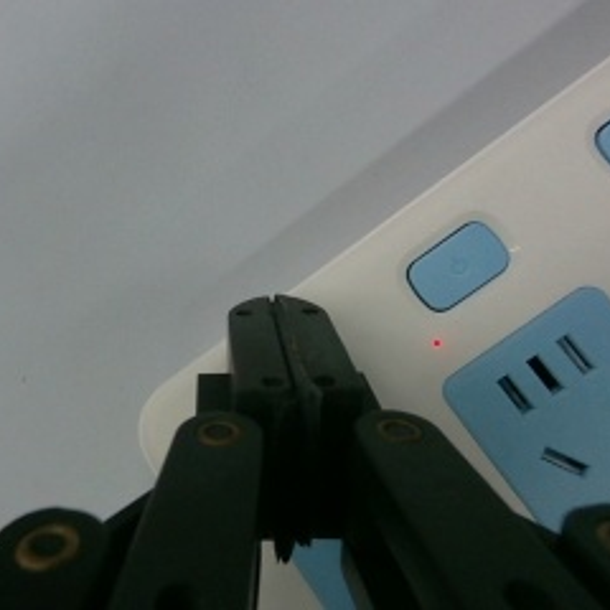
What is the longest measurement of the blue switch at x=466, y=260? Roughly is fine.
18 mm
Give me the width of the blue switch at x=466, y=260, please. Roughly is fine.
11 mm
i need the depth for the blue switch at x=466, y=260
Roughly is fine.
105 mm
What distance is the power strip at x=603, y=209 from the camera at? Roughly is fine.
101 mm
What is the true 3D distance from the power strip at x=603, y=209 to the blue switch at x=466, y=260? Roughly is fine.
26 mm
